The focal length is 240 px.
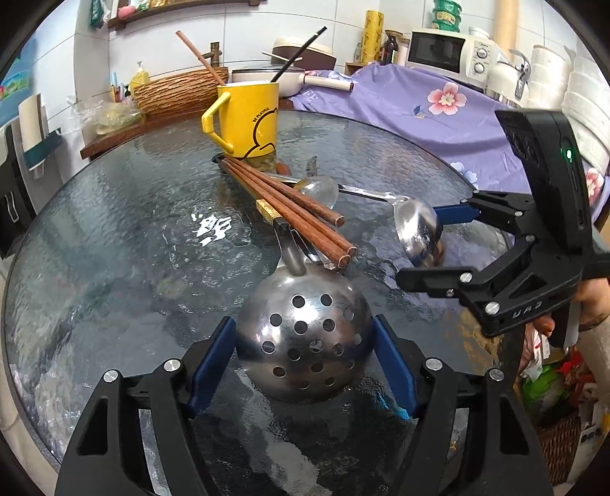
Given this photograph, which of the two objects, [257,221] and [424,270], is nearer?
[424,270]

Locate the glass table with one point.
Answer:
(114, 237)

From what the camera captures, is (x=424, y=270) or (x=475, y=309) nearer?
(x=475, y=309)

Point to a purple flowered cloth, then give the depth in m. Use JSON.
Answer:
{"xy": [419, 115], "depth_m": 0.669}

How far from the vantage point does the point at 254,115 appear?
0.251m

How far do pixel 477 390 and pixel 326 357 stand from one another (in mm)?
61

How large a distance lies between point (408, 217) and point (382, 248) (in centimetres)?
4.1

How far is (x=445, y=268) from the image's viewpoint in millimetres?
117

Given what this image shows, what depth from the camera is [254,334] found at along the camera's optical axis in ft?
0.299

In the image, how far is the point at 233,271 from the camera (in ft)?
0.512

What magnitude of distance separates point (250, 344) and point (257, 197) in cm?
11.4

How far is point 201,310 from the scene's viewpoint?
0.434 feet

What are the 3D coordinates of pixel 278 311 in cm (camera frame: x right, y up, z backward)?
(-1.0, -2.1, -9.0)

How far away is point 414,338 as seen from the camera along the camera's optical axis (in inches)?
5.06

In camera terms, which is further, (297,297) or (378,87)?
(378,87)

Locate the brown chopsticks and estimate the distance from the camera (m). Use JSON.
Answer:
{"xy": [294, 208], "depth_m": 0.142}

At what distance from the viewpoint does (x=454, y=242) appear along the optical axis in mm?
201

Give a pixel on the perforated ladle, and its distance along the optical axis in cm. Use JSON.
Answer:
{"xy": [305, 343], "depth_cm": 8.6}

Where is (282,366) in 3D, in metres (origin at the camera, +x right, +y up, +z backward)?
(-0.009, -0.044, -0.086)

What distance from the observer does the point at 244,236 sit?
182 millimetres

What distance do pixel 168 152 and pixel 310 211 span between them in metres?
0.326

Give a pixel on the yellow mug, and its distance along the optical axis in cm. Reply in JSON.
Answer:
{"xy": [248, 118], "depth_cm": 25.2}
